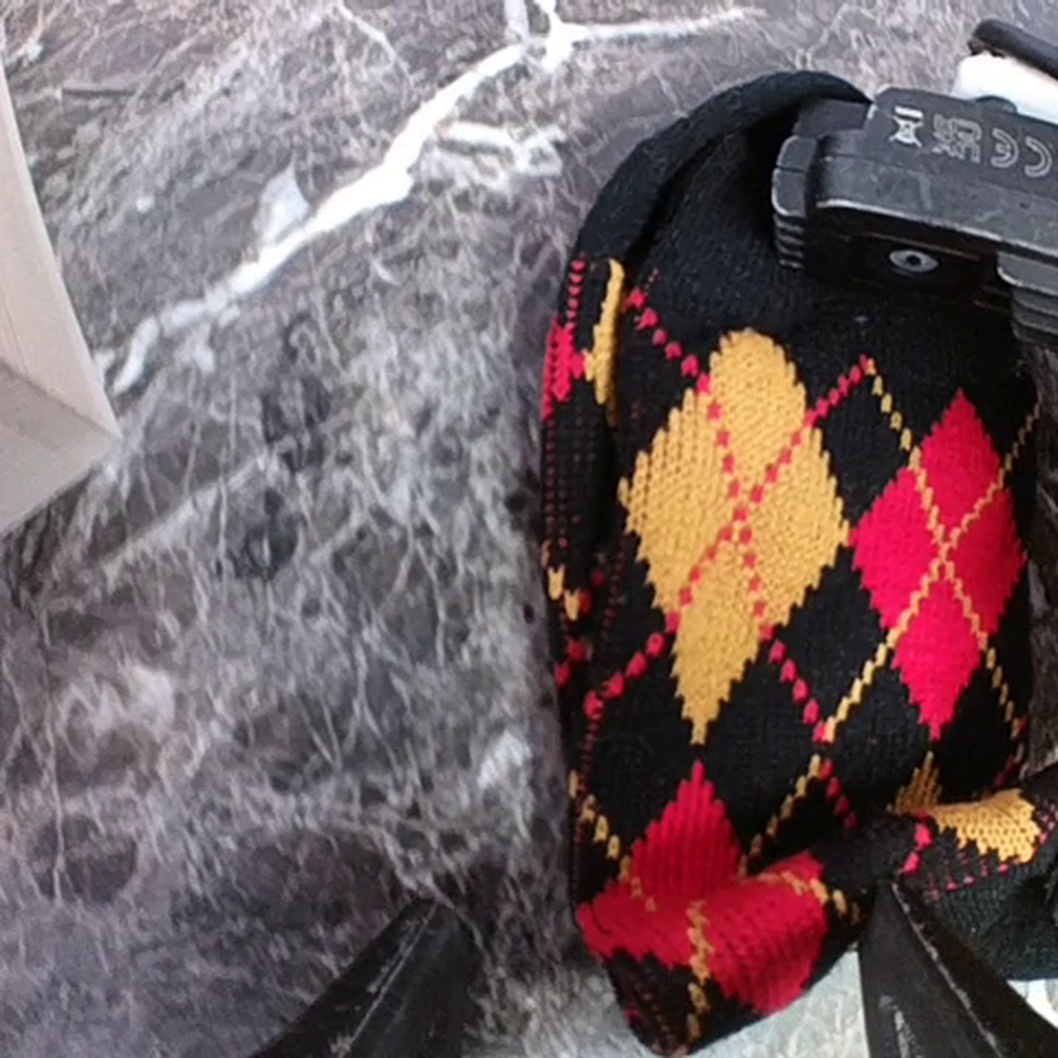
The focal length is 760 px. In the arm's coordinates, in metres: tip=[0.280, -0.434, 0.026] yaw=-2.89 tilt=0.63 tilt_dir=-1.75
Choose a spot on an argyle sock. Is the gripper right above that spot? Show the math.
Argyle sock: pixel (787, 461)
Where the gripper would land: (662, 932)
Error right in the picture ≈ 0.020 m
Error up in the picture ≈ 0.065 m
Picture right, in the arm's axes = (cos(yaw), sin(yaw)) = (cos(-2.89), sin(-2.89)) = (-0.969, -0.249)
Picture up, in the arm's axes = (-sin(yaw), cos(yaw)) = (0.249, -0.969)
Move = error right × picture right + error up × picture up = 0.020 × (-0.969, -0.249) + 0.065 × (0.249, -0.969) = (-0.003, -0.068) m
Goal = tip + move = (0.280, -0.434) + (-0.003, -0.068) = (0.277, -0.502) m
Distance to move = √((-0.003)² + (-0.068)²) = 0.068 m
Lined up (within 0.02 m)? 0.068 ≥ 0.02, so no
